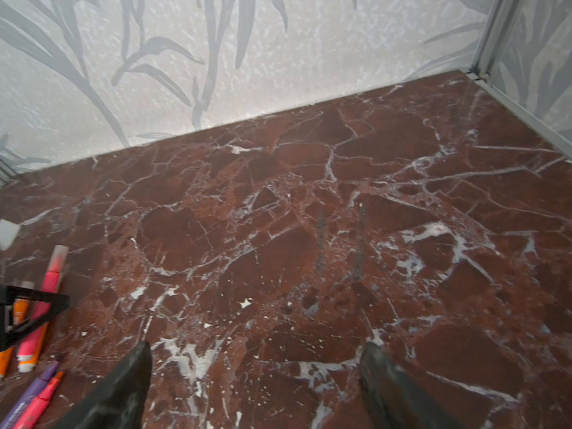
| the uncapped red-pink pen at 42,394 vertical misalignment, end effector frame | 20.4 cm down |
| the uncapped red-pink pen at 42,394 offset left or right of the fingertips | 23.1 cm to the left |
| sideways move to the capped red-pink pen at 46,294 | 26.0 cm to the left |
| gripper advance needed to reach the uncapped red-pink pen at 42,394 | 9.9 cm |
